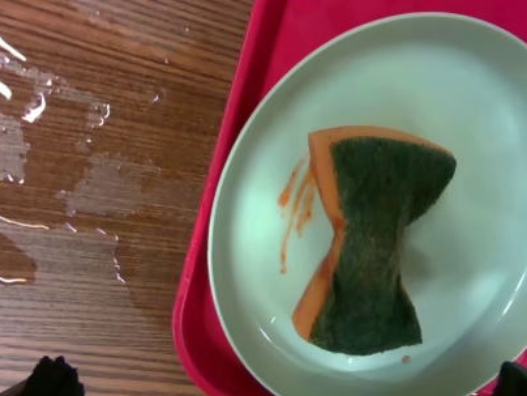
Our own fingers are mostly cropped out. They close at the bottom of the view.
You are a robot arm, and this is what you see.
[INFO] the sponge at (384, 171) horizontal side vs hand: right
[INFO] the plate at (427, 73) from fingertips, gripper axes (millimetres; use signs: + is right and up and forward): [+61, +55, +126]
[INFO] sensor-to-sponge at (384, 171) distance (millimetres): 154
